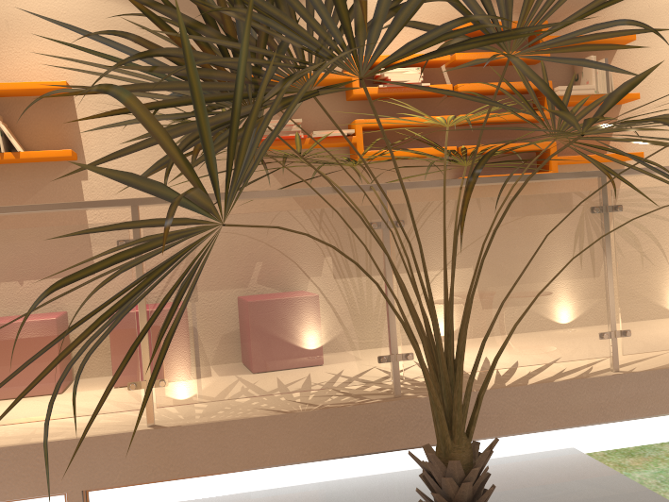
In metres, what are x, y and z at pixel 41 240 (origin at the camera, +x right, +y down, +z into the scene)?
(-1.11, -0.04, 3.24)

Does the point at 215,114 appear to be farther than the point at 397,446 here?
No

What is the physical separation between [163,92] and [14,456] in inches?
88.3

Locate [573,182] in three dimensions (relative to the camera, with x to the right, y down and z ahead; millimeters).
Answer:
(1482, -425, 5121)

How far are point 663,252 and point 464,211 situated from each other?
2.53 meters

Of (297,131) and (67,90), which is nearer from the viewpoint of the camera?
(67,90)

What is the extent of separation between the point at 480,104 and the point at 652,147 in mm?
1174

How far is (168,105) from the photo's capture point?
2390 millimetres

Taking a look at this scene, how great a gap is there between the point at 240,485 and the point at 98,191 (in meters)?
2.01

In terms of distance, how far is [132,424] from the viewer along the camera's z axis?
11.2 ft

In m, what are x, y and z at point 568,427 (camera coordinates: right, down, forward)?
(1.02, 0.77, 3.62)

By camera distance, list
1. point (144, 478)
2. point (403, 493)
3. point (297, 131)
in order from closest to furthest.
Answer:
1. point (144, 478)
2. point (403, 493)
3. point (297, 131)

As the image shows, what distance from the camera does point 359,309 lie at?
345 cm

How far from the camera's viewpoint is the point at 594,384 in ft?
11.8

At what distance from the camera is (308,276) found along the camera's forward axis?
11.2ft

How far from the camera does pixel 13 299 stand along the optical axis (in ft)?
10.6

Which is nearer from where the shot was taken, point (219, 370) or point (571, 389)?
point (219, 370)

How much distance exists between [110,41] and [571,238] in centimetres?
217

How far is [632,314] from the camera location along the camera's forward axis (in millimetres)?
3658

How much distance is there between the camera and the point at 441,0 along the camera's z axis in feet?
7.24

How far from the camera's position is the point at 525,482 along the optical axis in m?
3.59

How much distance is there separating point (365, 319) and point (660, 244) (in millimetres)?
1379

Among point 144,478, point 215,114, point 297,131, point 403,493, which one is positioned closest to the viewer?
point 215,114
